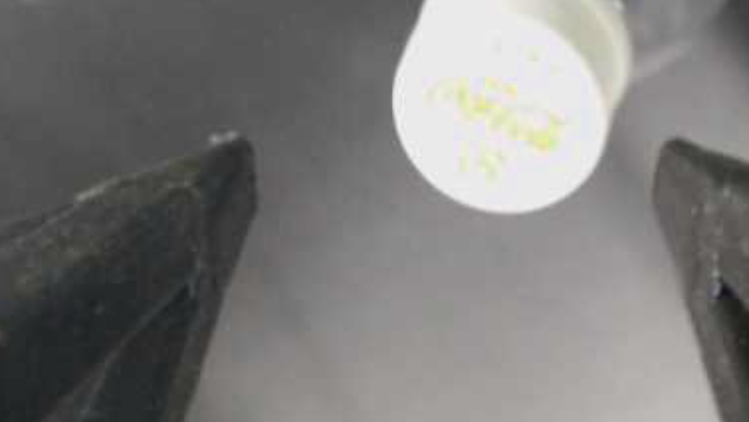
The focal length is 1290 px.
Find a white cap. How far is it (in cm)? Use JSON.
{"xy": [514, 74], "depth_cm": 18.1}
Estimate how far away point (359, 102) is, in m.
0.417
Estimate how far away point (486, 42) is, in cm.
18.1
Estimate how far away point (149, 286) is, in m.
0.127
